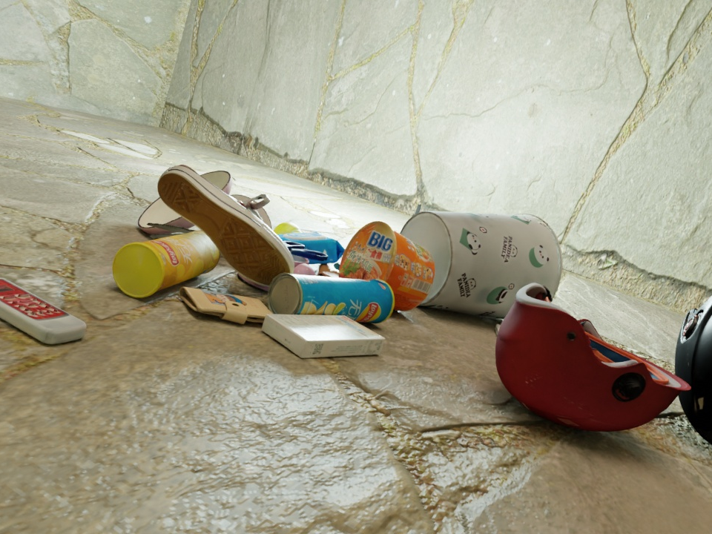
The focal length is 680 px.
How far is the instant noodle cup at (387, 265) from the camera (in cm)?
120.2
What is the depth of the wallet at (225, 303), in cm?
91.4
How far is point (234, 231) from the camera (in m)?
0.967
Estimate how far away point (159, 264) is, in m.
0.923
